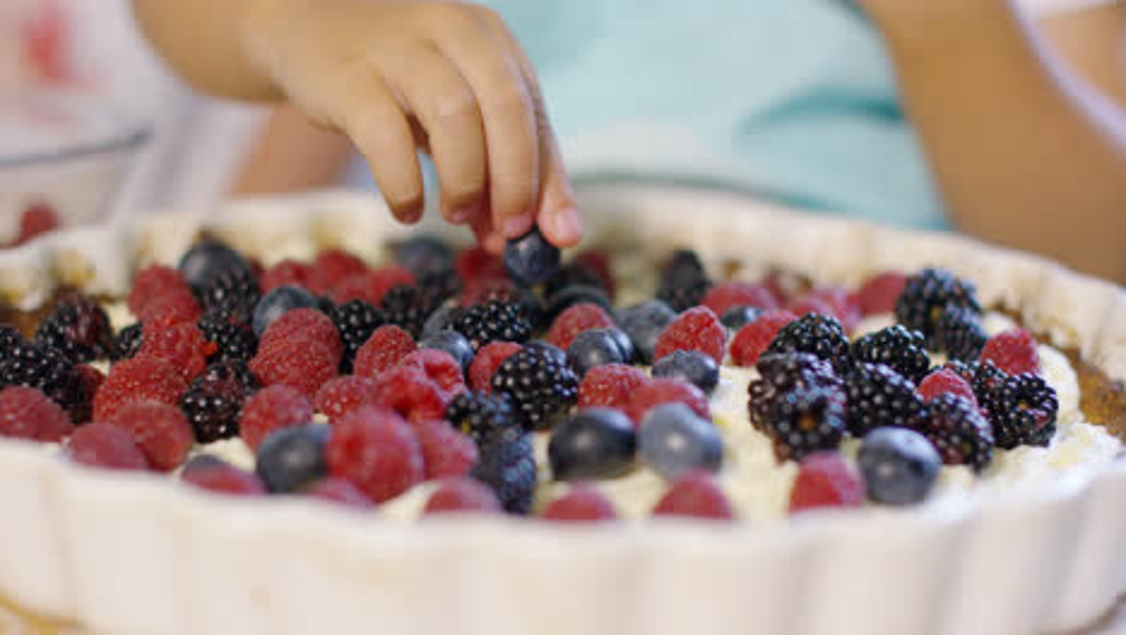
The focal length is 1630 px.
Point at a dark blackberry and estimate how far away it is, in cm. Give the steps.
Position in the image: (785, 381)
Edge pixels: (749, 400), (826, 361)
Apparent size = sqrt((826 - 749)**2 + (400 - 361)**2) = 86 px
Physical size ~ 1.8 cm
Distance from the camera = focal length * physical size / apparent size = 1630 * 1.8 / 86 = 34.1 cm
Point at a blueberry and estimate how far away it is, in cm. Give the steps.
Position in the image: (593, 446)
Edge pixels: (549, 460), (633, 434)
Apparent size = sqrt((633 - 549)**2 + (460 - 434)**2) = 88 px
Physical size ~ 1.7 cm
Distance from the camera = focal length * physical size / apparent size = 1630 * 1.7 / 88 = 31.5 cm
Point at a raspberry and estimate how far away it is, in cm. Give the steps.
Position in the image: (376, 453)
Edge pixels: (335, 426), (422, 479)
Apparent size = sqrt((422 - 335)**2 + (479 - 426)**2) = 102 px
Physical size ~ 1.9 cm
Distance from the camera = focal length * physical size / apparent size = 1630 * 1.9 / 102 = 30.4 cm
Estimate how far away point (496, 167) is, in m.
0.37
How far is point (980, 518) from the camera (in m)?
0.29
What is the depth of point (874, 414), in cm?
33.5
